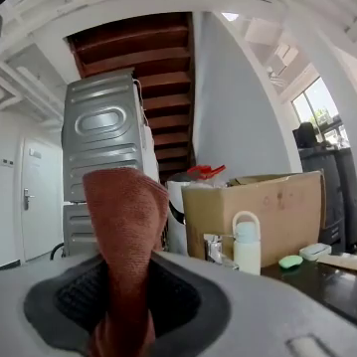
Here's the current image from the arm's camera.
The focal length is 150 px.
the dispenser near x=244, y=242 depth estimate: 0.45m
closest to lens, the cloth near x=123, y=225 or the spot at pixel x=171, y=58: the cloth near x=123, y=225
depth gap the spot at pixel x=61, y=148 vs the spot at pixel x=208, y=71: 1.05m
the spot at pixel x=229, y=73 z distance from camera: 1.18m
the spot at pixel x=124, y=56 observed depth: 1.29m
